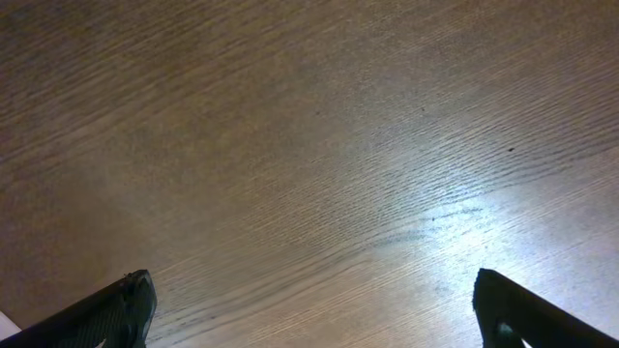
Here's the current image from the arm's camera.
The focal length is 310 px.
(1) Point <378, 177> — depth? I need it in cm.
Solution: The camera is 22.8 centimetres from point <378, 177>.
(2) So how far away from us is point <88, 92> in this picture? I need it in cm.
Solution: Approximately 18.9 centimetres.
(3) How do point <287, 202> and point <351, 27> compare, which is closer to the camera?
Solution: I'd say point <351, 27>.
